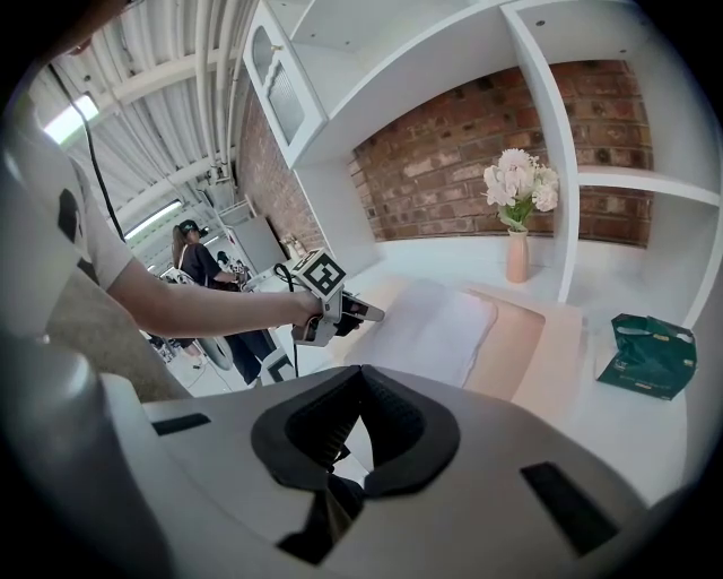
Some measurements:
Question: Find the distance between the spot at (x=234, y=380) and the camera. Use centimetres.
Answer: About 177.9 cm.

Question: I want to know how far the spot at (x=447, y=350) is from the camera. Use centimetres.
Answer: About 28.3 cm.

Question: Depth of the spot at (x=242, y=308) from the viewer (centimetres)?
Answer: About 23.2 cm.

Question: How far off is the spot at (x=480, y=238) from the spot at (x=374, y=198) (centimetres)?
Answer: About 51.2 cm.

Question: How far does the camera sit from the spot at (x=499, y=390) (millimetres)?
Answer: About 185 mm.

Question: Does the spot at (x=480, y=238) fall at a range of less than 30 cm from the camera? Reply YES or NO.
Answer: NO.

